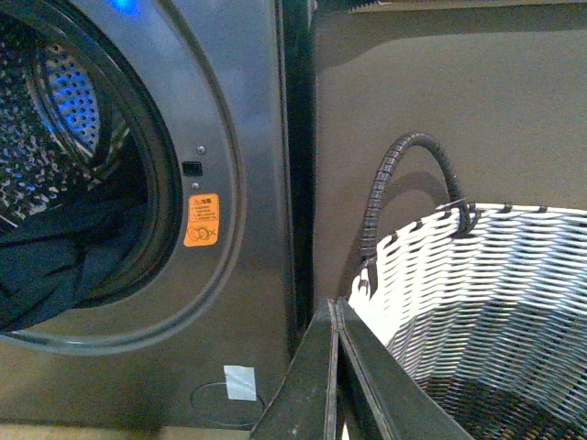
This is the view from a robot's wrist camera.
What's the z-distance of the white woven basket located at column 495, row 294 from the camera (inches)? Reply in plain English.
That's 15.7 inches.
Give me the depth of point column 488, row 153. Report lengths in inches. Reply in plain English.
About 12.6 inches.
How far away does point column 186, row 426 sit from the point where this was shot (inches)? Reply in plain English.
Depth: 22.6 inches.
